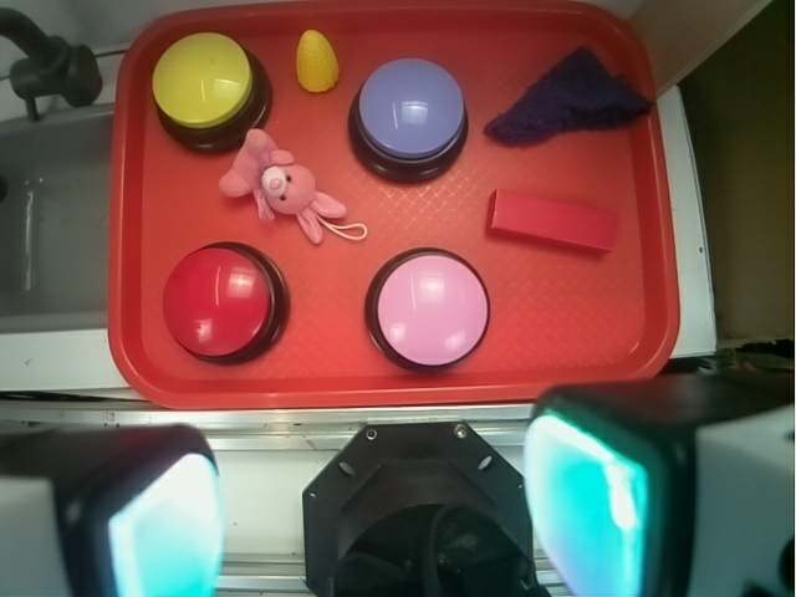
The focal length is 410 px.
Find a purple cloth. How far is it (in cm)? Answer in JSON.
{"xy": [570, 97], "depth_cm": 30.0}
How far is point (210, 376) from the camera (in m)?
0.302
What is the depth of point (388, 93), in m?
0.275
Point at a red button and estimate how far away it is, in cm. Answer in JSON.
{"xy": [222, 301], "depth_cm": 26.7}
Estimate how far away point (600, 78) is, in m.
0.298
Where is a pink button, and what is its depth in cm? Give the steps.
Pixel: (427, 309)
Edges: (366, 309), (488, 309)
Size in the image = 488 - 366 = 122 px
Actual size: about 8.3 cm
Distance from the camera = focal length * actual size / size in the image = 410 * 8.3 / 122 = 27.9 cm
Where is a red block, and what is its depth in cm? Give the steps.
Pixel: (552, 220)
Edges: (489, 211), (616, 233)
Size in the image = sqrt((616 - 489)^2 + (233 - 211)^2) = 129 px
Actual size: about 9.8 cm
Distance from the camera = focal length * actual size / size in the image = 410 * 9.8 / 129 = 31.1 cm
